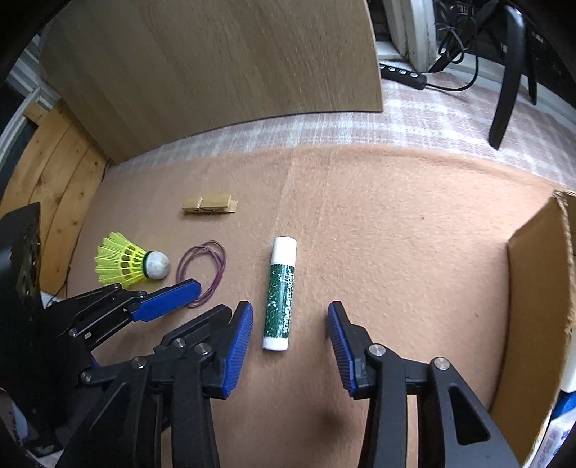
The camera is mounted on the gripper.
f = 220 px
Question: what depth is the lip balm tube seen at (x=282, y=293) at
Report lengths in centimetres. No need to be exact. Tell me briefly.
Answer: Roughly 13 centimetres.

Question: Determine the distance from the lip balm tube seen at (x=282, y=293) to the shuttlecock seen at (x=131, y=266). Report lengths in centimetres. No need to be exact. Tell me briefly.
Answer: About 15 centimetres.

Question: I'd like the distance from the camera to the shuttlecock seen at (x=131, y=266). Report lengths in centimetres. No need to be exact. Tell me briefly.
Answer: 17 centimetres.

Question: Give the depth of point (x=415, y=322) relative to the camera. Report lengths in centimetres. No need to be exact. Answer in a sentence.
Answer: It's about 11 centimetres away.

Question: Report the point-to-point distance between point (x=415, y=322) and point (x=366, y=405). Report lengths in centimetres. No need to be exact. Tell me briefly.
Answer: Looks like 6 centimetres.

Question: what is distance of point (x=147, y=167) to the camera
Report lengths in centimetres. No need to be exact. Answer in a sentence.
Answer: The camera is 29 centimetres from point (x=147, y=167).

